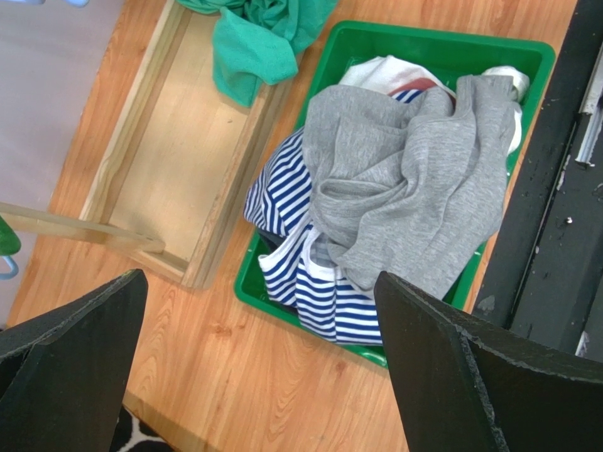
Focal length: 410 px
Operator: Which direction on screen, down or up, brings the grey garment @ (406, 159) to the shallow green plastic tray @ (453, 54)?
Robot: up
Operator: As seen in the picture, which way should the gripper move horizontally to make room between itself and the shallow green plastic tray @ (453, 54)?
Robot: left
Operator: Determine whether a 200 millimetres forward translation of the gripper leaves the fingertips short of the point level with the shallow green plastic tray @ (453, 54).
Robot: Yes
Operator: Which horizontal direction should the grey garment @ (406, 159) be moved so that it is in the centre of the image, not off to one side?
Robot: left
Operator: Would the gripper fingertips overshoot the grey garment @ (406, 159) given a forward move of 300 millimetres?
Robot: Yes
